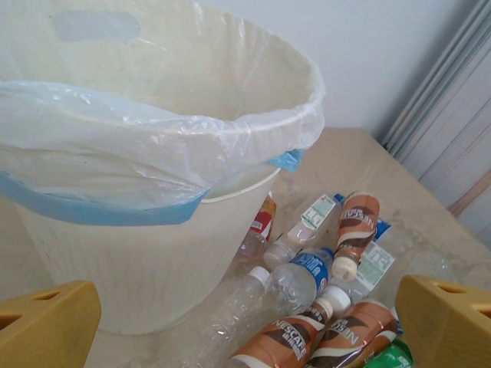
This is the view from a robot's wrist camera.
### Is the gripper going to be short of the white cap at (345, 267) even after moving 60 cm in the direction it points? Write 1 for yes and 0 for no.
0

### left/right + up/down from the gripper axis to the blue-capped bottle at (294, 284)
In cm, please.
The gripper should go 6.3 cm to the right and 20.9 cm down.

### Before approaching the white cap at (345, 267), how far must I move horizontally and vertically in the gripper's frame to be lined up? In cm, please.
To center the white cap at (345, 267) on the tool axis, the gripper moves 13.6 cm to the right and 20.8 cm down.

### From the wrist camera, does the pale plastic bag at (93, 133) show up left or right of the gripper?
Easy: left.

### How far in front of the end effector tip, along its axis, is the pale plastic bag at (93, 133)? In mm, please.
56 mm ahead.

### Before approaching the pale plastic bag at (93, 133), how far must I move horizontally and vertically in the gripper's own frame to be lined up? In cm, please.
The sideways and vertical offset from the gripper's axis to the pale plastic bag at (93, 133) is 6.6 cm to the left and 3.4 cm up.

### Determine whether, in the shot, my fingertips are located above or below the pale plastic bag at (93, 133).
The fingertips appear below the pale plastic bag at (93, 133) in the shot.

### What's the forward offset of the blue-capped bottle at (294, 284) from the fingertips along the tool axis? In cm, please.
21.3 cm more.

